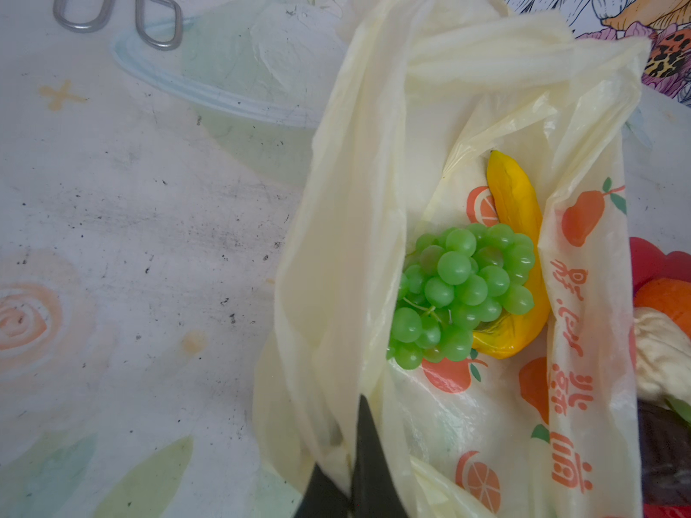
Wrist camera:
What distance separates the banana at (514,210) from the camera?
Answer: 9.9 inches
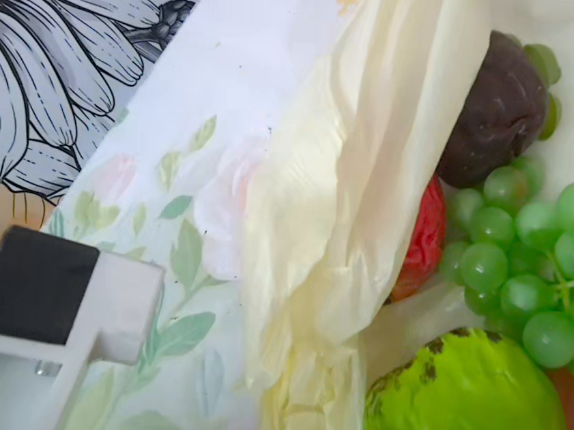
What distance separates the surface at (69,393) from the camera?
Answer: 5.7 inches
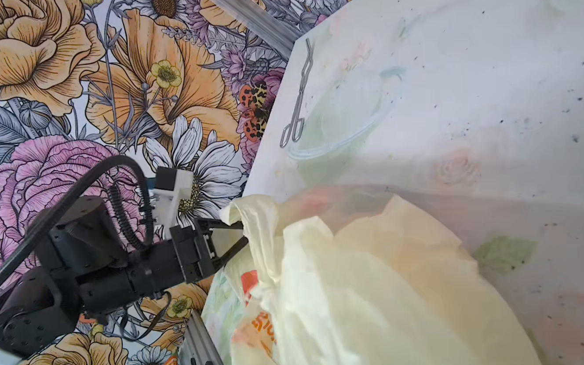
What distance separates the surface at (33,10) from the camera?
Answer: 24.0 inches
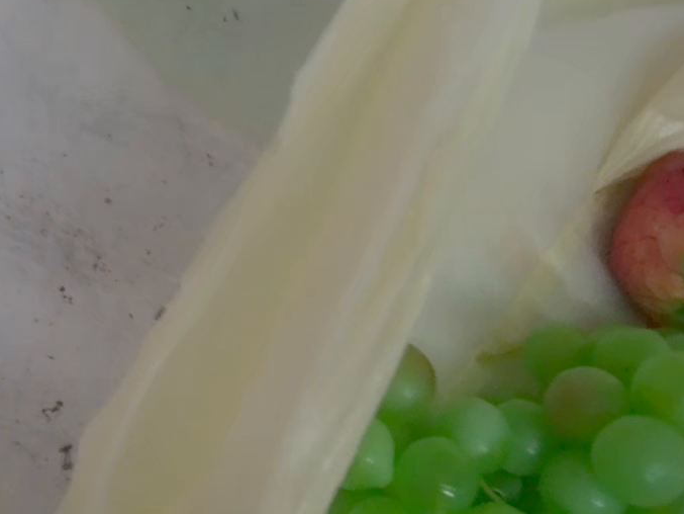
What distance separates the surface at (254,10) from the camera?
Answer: 8.3 inches
